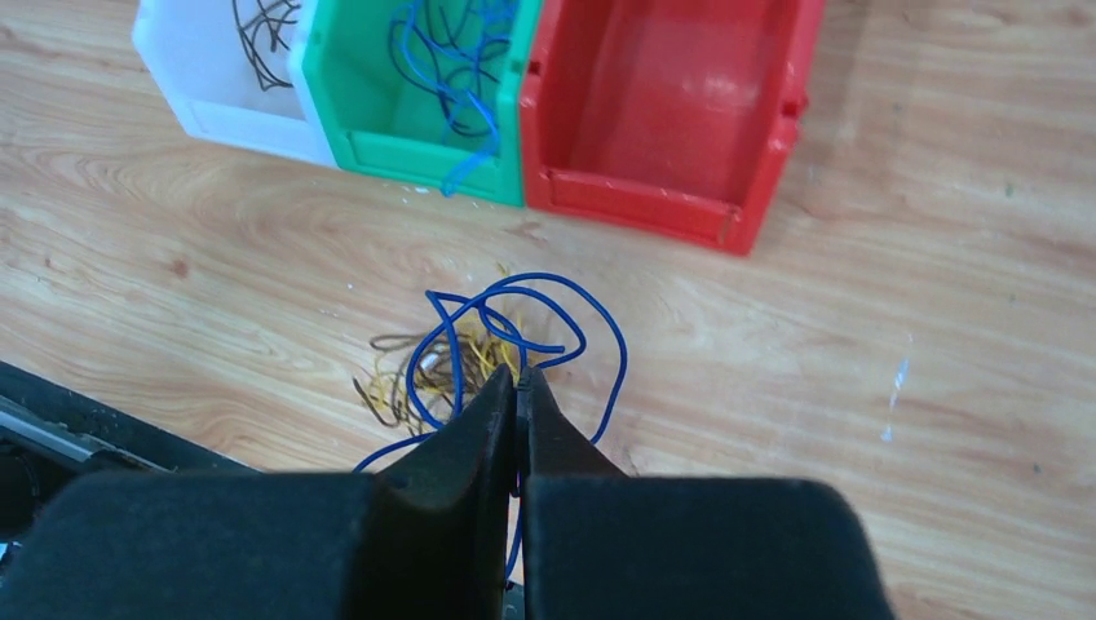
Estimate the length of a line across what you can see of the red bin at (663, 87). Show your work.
True size ~ 12.2 cm
Opposite edges: (526, 69), (797, 131)
Size in pixels = sqrt((797 - 526)**2 + (131 - 69)**2) = 278 px
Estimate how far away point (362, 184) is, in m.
0.366
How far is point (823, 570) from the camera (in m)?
0.030
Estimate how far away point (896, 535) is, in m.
0.278
